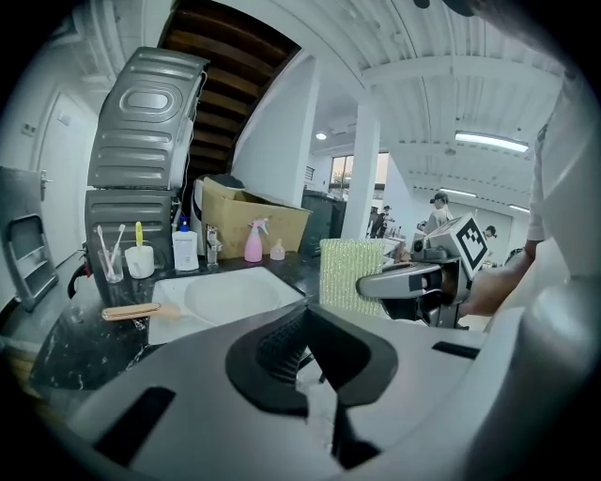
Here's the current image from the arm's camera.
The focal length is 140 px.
Say the depth of the surface at 416,218. Measure in millimeters. A rough figure will do.
Along the camera's viewing axis, the surface at 416,218 is 5024 mm out.
What distance separates the surface at 394,132 from the camera (millimeters)? A rough figure will do.
The range from the camera to the surface at 394,132 is 2079 mm.
Based on this photo, what's the distance between the surface at 394,132 and the surface at 305,285 (millimeters)? A rough figure will do.
Measured in 3D, the distance from the surface at 394,132 to the surface at 305,285 is 3231 mm.
How far away does the surface at 398,309 sit from the point where this was shot (millimeters)? A rough figure will do.
In camera coordinates, the surface at 398,309 has a depth of 163 mm.
Which object, the surface at 271,209 or the surface at 305,285, has more distance to the camera?
Between the surface at 271,209 and the surface at 305,285, the one lying at greater depth is the surface at 271,209.
Estimate how far the surface at 254,272 lies from the surface at 239,256 in the physical scene. Measure in millimeters. A rough figure will do.
Between the surface at 239,256 and the surface at 254,272, the distance is 145 mm.
How far from the camera would you say the surface at 239,256 is (millimeters)? A rough figure will do.
The surface at 239,256 sits 678 mm from the camera.
